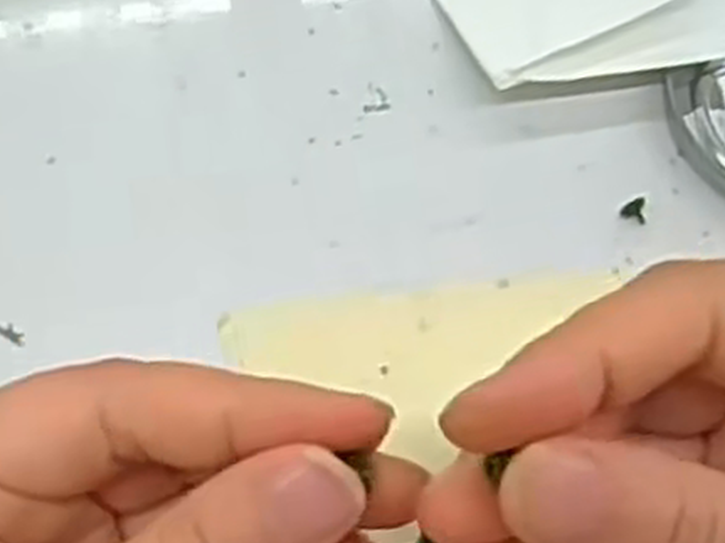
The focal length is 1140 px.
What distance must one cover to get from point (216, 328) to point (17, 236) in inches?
2.46

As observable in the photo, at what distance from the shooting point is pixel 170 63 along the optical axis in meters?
0.340

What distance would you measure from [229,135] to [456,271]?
77 mm

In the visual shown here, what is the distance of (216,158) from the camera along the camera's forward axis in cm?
33.0

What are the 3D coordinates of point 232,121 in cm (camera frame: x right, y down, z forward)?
(-3.9, -4.5, 33.5)

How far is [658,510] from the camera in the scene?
17.0 centimetres

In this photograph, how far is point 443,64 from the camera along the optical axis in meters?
0.348

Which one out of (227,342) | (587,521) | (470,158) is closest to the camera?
(587,521)

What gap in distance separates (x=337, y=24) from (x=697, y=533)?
22.1cm

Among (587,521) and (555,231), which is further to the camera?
(555,231)

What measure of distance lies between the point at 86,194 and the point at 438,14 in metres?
0.122

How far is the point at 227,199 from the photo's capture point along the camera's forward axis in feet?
1.067

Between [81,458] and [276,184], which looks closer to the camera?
[81,458]

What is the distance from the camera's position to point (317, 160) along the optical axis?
331 millimetres

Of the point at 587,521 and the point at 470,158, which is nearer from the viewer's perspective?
the point at 587,521

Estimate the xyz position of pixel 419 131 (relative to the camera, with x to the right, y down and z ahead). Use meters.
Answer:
(0.016, -0.041, 0.339)

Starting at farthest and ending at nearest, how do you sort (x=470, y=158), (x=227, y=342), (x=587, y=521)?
(x=470, y=158)
(x=227, y=342)
(x=587, y=521)

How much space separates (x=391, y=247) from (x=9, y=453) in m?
0.160

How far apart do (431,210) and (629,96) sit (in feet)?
0.236

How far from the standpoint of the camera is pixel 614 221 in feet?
1.086

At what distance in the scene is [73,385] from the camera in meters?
0.182

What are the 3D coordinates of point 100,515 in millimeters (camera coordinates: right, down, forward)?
(-46, 43, 198)

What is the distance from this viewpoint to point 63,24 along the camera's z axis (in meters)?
0.340
